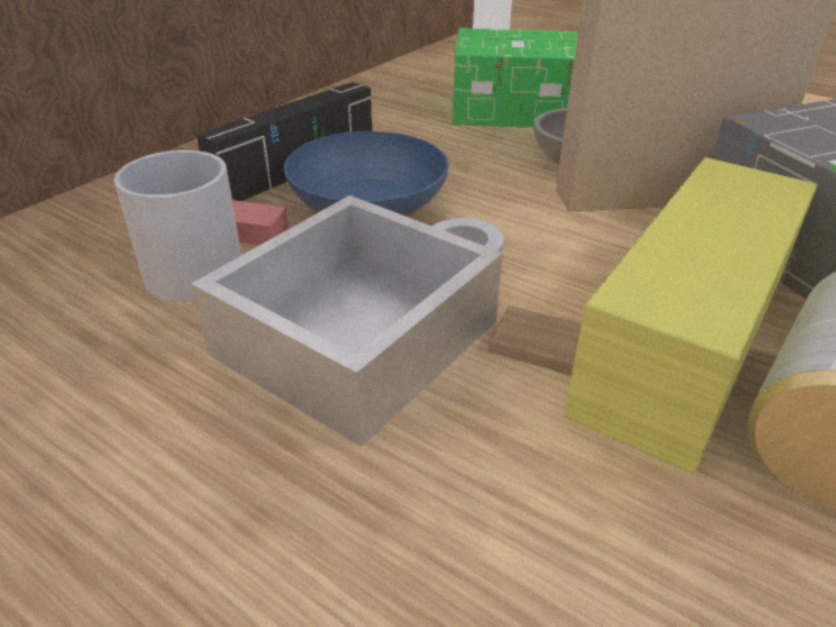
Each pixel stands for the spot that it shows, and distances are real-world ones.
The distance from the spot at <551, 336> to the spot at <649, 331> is 96 mm.
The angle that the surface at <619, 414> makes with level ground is 90°.
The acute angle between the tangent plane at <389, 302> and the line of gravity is 90°.
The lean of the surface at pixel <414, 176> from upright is 48°.
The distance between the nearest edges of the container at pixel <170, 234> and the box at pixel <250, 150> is 58 mm.
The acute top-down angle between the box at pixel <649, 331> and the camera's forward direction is 34°.
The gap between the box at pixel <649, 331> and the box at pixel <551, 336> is 7 mm.
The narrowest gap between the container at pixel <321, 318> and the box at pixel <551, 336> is 5 mm.
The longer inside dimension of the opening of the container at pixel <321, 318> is 108 mm.
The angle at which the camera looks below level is 37°.
